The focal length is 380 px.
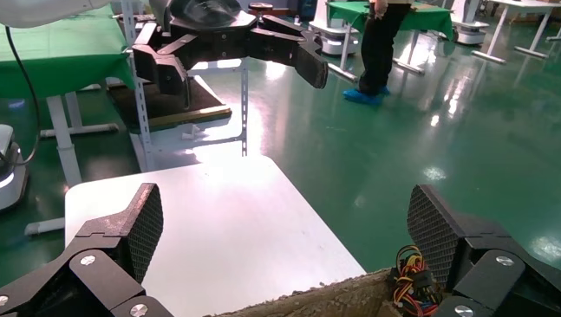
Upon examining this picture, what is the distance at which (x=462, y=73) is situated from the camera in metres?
4.24

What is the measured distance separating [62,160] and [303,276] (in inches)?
48.83

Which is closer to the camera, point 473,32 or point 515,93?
point 515,93

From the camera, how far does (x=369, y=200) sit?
2179mm

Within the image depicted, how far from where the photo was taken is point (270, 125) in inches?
116.26

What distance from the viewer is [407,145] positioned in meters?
2.75

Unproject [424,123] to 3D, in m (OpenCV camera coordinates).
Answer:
(1.144, -0.278, 3.088)

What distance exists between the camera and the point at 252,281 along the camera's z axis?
76.6 cm

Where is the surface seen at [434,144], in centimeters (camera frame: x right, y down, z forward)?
(111.1, -10.1, 279.4)

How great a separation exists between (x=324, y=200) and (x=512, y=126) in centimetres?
195.0

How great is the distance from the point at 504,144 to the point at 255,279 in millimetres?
2724

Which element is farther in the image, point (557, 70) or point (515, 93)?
point (557, 70)

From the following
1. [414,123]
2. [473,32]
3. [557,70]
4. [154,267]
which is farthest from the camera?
[473,32]

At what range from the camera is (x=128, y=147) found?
2.29m

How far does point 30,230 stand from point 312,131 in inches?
76.08

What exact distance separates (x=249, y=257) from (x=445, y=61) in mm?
4427

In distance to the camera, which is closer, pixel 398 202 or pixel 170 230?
pixel 170 230

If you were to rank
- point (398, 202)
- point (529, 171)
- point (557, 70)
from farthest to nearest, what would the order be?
point (557, 70)
point (529, 171)
point (398, 202)

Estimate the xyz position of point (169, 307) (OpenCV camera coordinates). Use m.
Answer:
(-0.210, 0.283, 0.694)

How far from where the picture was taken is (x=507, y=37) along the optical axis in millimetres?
5785

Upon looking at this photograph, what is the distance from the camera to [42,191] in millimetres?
1958

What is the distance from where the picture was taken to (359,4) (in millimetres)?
3778

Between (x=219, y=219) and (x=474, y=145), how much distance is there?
2473 mm
